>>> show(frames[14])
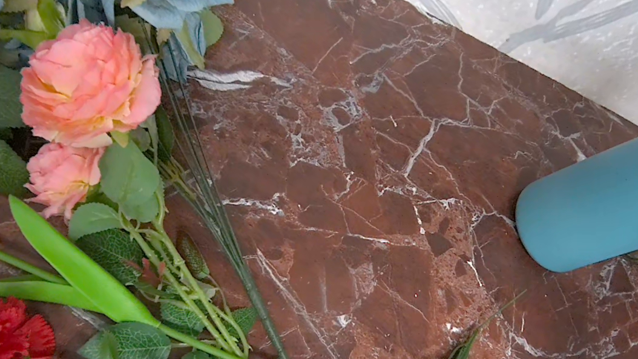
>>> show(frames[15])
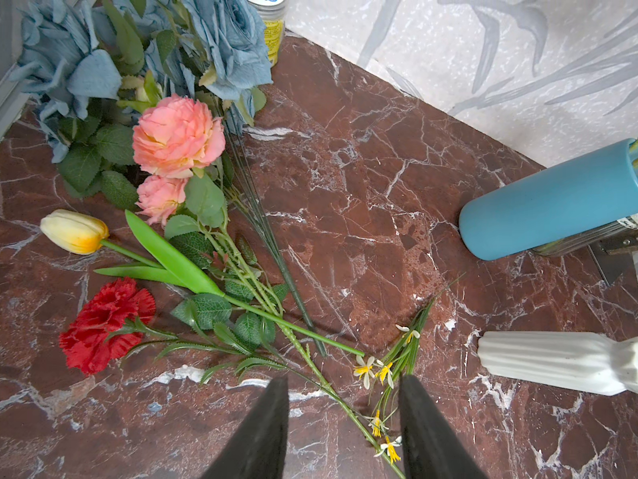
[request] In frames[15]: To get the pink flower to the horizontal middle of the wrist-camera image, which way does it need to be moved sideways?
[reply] right
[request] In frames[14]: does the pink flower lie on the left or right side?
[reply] left
